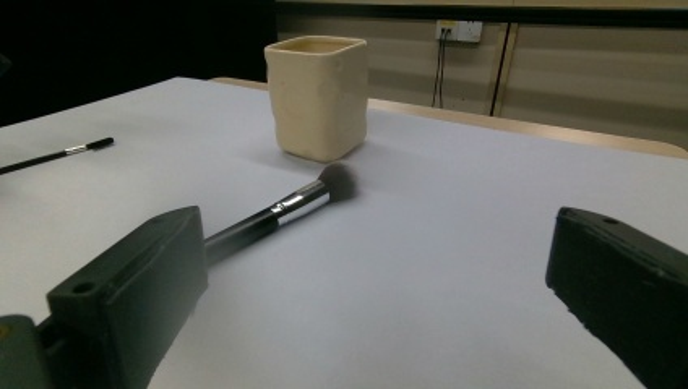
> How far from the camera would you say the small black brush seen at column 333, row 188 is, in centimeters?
29.4 cm
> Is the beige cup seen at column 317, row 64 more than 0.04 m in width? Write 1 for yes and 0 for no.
1
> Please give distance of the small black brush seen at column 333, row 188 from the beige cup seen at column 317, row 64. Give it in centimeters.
10.8 cm
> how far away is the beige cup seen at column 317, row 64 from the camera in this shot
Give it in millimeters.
301 mm
